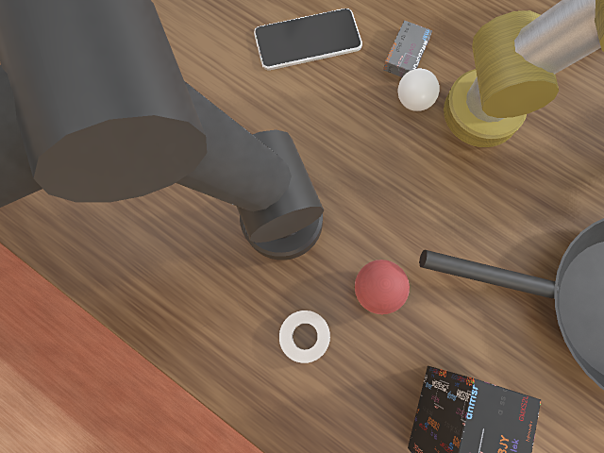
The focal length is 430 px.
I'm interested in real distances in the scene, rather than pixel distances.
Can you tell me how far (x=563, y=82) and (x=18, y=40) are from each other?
677 mm

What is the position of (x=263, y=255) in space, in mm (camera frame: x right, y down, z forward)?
(-49, 38, 569)

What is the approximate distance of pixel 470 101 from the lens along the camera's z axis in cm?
56.9

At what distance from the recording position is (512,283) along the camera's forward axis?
0.501 m

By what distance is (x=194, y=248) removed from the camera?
585mm

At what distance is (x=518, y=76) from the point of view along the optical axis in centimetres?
46.1

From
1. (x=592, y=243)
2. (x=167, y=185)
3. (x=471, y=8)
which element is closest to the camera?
(x=167, y=185)

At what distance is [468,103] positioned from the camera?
22.67 inches

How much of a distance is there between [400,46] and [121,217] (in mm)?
460

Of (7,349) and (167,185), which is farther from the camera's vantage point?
(7,349)

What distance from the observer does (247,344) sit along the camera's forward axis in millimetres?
551

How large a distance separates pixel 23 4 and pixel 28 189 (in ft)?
0.308

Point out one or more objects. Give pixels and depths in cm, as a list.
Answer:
- ball [418, 90]: 57.1 cm
- box [407, 49]: 62.0 cm

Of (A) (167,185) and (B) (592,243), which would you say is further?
(B) (592,243)

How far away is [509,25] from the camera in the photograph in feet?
1.565

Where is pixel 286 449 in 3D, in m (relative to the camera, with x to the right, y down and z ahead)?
(-0.018, 0.266, 0.519)

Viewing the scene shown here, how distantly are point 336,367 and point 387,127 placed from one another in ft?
1.103

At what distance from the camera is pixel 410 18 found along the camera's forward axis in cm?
65.9
